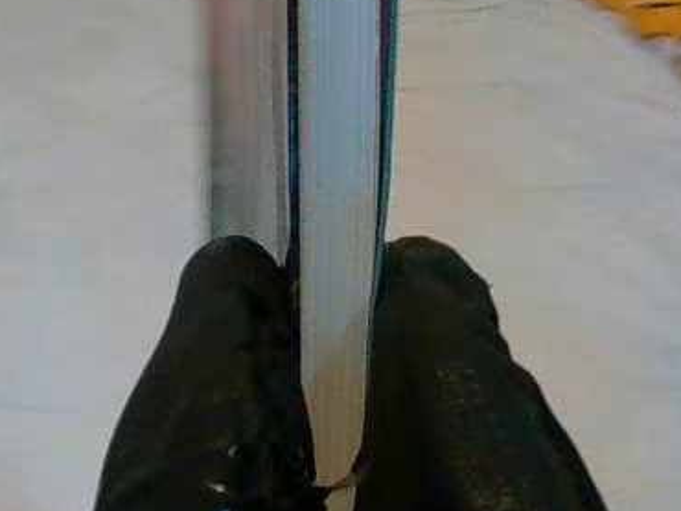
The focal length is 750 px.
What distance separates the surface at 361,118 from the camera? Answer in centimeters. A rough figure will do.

About 7 cm from the camera.

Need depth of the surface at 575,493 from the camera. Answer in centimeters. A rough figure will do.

The surface at 575,493 sits about 6 cm away.

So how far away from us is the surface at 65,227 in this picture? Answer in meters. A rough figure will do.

About 0.43 m from the camera.

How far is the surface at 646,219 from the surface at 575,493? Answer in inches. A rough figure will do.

Around 18 in.

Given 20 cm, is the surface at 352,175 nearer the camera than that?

Yes

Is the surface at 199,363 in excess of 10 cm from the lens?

No

